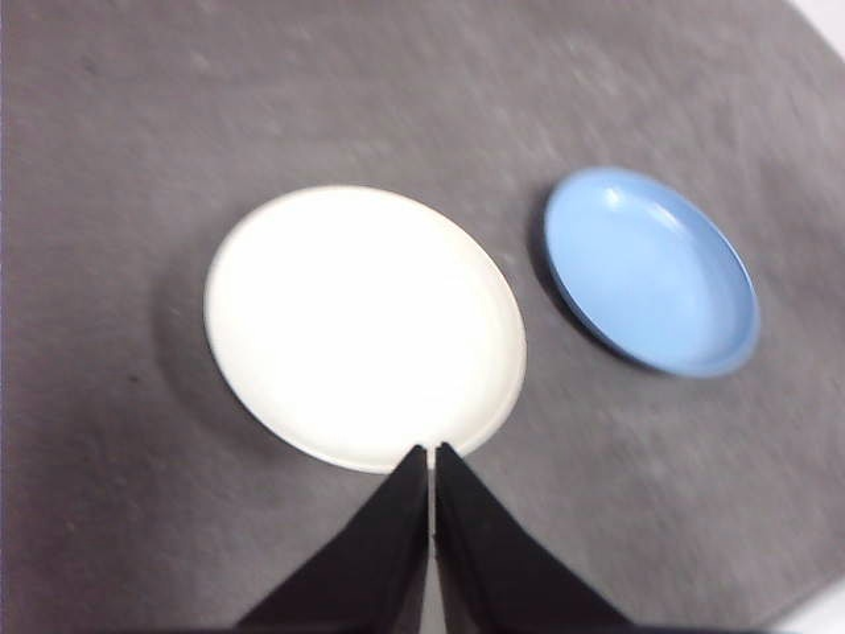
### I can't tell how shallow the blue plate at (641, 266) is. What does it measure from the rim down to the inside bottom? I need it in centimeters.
1.8

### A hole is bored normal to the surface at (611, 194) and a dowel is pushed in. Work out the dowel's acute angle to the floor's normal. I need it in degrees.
28

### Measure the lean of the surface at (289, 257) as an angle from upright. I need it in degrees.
63

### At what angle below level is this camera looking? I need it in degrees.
54

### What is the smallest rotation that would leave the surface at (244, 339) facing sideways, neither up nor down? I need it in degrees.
57

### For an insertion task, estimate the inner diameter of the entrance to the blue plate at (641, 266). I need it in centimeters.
19.3

